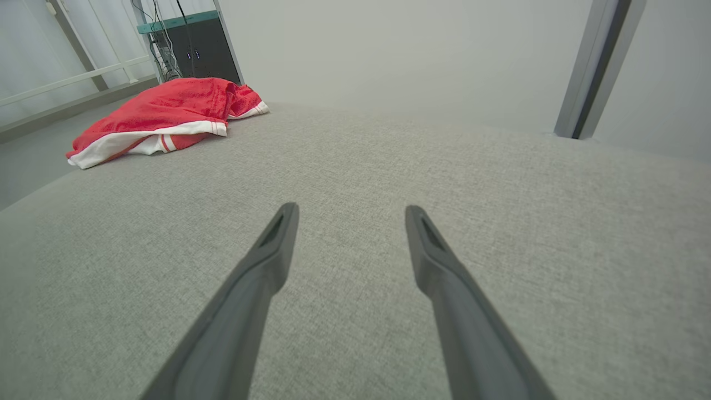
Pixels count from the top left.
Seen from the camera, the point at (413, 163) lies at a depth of 0.250 m.
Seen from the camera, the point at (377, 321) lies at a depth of 0.135 m.
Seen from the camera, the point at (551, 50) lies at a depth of 0.457 m.
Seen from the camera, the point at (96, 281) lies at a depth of 0.186 m.
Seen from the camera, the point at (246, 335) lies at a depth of 0.062 m.
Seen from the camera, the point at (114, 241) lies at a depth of 0.217 m.
